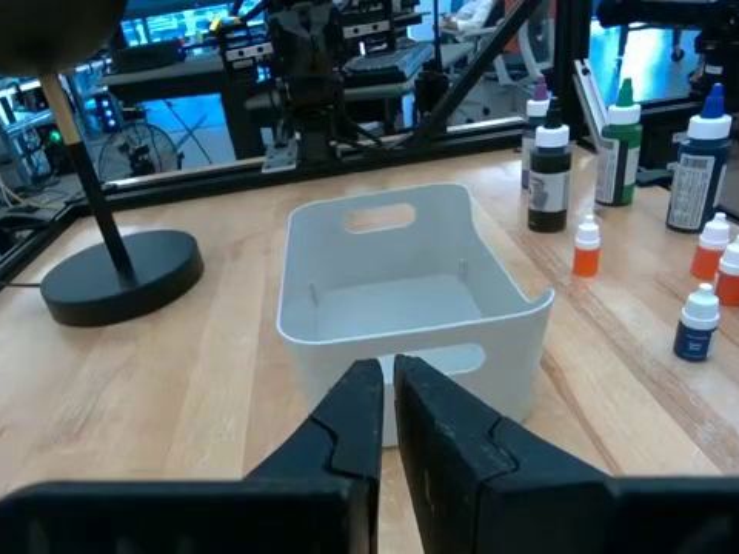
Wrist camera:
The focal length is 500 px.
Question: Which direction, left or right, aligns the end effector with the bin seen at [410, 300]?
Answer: Right.

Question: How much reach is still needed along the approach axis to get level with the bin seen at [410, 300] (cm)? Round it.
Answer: About 27 centimeters.

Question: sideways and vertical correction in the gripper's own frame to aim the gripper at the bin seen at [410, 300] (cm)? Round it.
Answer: Right by 5 centimeters and down by 9 centimeters.

